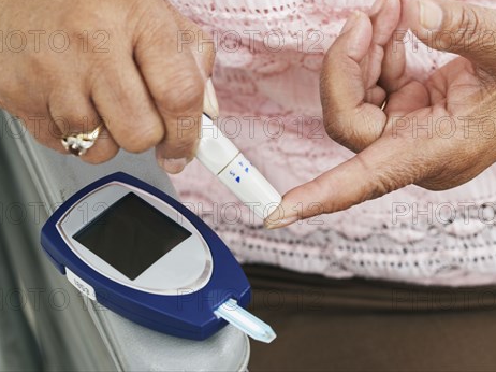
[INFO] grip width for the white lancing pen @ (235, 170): 1.5 cm.
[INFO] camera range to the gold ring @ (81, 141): 46.4 cm.
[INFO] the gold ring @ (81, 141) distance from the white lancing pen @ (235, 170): 6.9 cm.
